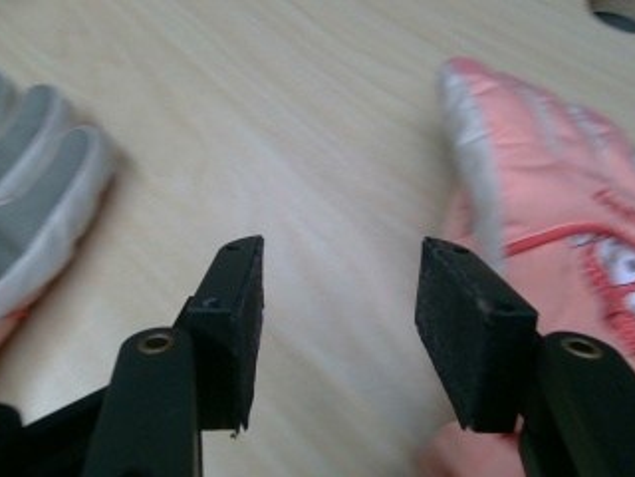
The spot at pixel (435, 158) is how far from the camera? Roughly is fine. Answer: 21 centimetres
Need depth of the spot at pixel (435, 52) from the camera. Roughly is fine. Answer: 25 centimetres
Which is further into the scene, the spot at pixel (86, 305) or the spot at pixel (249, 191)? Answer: the spot at pixel (249, 191)
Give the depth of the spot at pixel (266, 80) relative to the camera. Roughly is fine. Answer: 24 centimetres
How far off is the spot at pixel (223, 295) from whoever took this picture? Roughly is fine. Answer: 7 centimetres
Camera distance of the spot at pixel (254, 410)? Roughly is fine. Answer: 16 centimetres
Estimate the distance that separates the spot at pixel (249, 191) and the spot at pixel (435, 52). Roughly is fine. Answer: 14 centimetres
